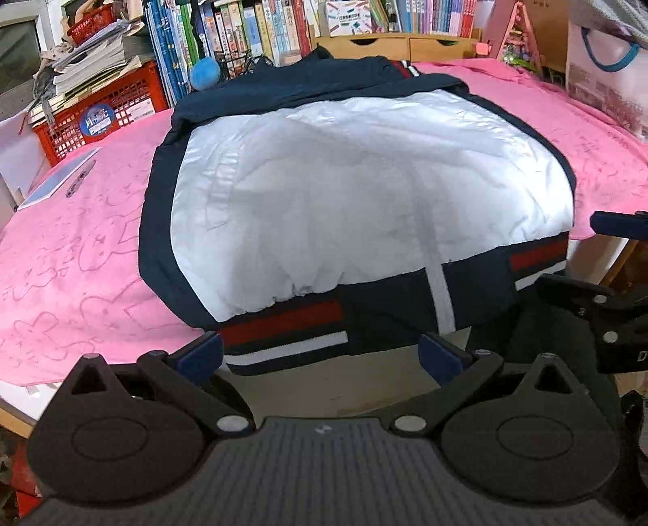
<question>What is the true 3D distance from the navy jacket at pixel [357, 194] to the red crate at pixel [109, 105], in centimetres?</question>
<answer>67.1 cm</answer>
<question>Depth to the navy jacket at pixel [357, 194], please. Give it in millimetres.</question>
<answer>195 mm</answer>
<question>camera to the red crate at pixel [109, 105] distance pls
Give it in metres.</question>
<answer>0.496 m</answer>
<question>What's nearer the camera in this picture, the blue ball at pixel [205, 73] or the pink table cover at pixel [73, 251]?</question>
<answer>the pink table cover</answer>
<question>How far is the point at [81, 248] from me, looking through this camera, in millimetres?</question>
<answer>222 mm</answer>
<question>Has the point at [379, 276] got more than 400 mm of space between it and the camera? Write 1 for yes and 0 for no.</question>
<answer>0</answer>
